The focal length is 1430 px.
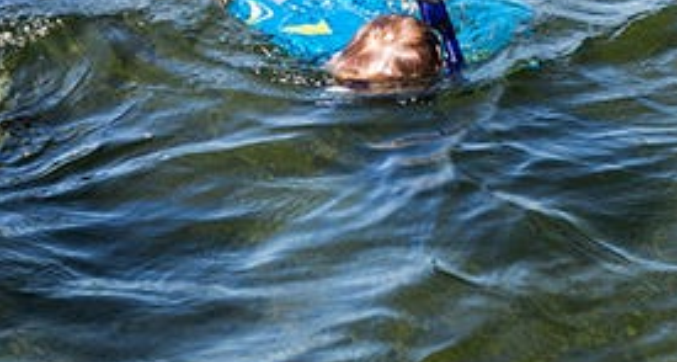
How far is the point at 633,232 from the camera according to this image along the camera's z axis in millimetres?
4780

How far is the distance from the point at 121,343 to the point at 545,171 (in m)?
1.80

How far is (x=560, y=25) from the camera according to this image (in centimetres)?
637

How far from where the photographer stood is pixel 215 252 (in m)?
4.65

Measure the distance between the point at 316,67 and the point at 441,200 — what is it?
134 cm

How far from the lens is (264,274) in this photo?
14.8 ft

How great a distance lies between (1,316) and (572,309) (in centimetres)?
168

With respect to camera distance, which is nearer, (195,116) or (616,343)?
(616,343)

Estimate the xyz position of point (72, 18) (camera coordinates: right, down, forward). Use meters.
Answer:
(-1.21, -0.74, 6.43)

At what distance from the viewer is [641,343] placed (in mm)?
4153

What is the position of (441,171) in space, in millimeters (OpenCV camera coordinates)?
(364, -36, 5092)

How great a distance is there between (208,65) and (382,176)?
1.29 meters

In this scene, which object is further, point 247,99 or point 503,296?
point 247,99

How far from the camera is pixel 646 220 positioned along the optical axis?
16.0 ft

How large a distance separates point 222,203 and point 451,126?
1.01 metres

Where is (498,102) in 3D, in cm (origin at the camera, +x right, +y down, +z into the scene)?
(63, -31, 568)

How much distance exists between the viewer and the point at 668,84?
19.3 feet

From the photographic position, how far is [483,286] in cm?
440

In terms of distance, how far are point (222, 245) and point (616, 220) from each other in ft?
4.33

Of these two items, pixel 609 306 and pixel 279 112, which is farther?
pixel 279 112

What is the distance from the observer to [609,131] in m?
5.51
